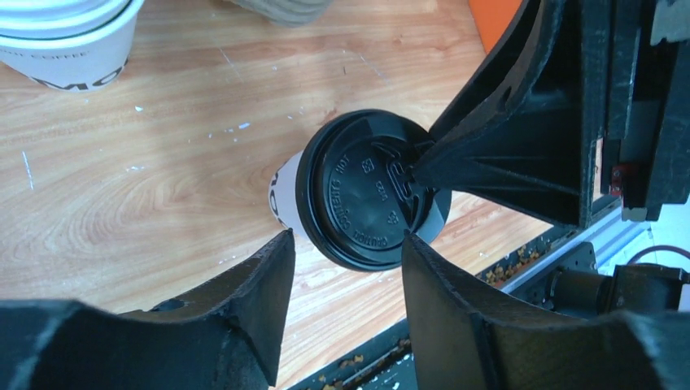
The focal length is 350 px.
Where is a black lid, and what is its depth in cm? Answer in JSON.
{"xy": [363, 202], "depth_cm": 17.9}
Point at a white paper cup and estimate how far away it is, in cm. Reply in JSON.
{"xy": [65, 36], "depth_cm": 13.2}
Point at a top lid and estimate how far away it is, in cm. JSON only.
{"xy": [37, 19], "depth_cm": 11.7}
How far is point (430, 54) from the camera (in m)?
0.367
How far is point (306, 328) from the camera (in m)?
0.293
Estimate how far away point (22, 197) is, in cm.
20.5
